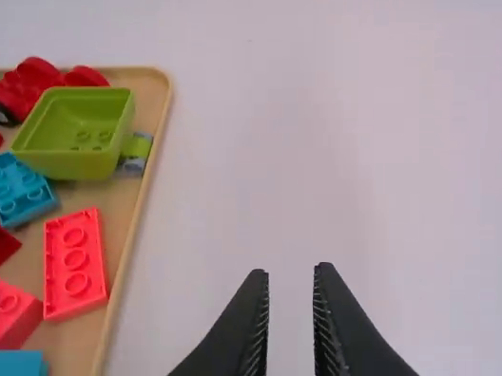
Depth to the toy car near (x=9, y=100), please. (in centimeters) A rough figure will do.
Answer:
29 cm
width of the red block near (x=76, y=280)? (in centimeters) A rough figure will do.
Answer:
3 cm
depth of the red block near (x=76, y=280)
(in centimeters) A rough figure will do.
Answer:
21 cm
